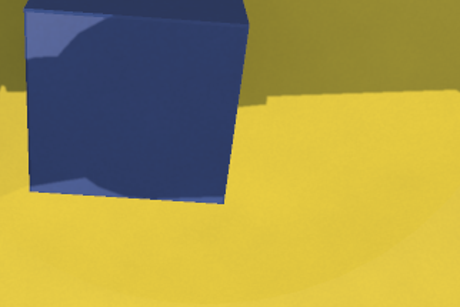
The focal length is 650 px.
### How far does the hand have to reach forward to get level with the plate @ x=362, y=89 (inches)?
That'd be 2.3 in.

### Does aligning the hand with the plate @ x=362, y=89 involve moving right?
yep

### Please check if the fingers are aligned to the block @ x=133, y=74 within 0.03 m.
yep

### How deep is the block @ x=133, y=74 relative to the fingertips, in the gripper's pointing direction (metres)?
Estimated 0.023 m.

